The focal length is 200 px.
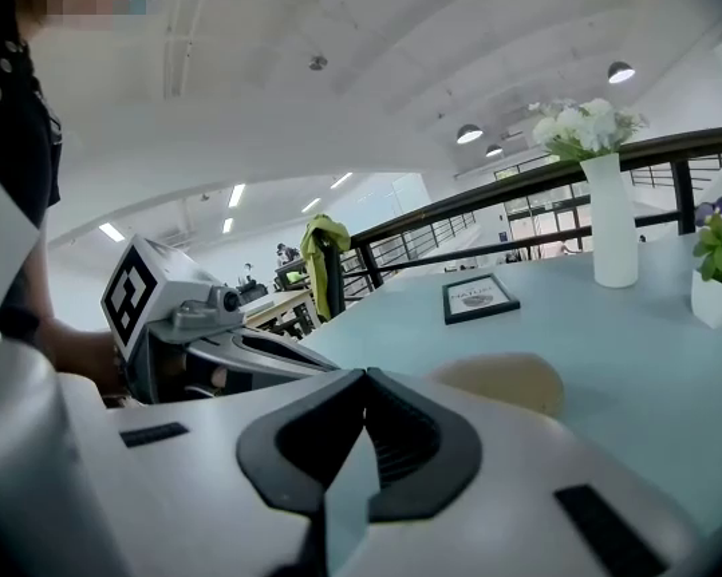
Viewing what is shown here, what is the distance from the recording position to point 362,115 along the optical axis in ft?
9.83

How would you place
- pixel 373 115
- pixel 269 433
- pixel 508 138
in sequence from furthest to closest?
pixel 508 138, pixel 373 115, pixel 269 433

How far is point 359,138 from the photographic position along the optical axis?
315.4cm

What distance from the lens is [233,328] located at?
0.17 metres

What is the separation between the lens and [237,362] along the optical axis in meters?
0.11

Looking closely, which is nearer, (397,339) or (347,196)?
(397,339)

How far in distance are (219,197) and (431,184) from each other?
524.3cm

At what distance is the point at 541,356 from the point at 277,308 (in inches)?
59.40

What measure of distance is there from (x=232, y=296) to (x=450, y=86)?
15.904 feet

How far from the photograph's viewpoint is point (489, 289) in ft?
1.43

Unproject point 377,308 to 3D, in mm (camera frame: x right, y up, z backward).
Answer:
(50, -64, -634)

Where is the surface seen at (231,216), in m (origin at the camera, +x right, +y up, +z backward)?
(-3.101, 1.652, -4.164)

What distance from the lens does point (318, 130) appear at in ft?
8.62

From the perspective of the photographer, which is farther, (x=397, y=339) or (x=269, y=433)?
(x=397, y=339)

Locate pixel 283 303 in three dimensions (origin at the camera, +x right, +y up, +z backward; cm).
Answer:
(-58.7, -11.7, -148.9)

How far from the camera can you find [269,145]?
2.25 m

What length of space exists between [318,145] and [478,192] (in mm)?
3064

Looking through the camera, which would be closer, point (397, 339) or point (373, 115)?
point (397, 339)

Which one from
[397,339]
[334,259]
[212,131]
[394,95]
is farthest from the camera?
[394,95]

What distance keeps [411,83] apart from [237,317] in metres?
4.45

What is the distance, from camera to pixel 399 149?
377.8 cm

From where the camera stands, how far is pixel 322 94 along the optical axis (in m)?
2.41

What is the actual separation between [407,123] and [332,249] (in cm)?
428.6
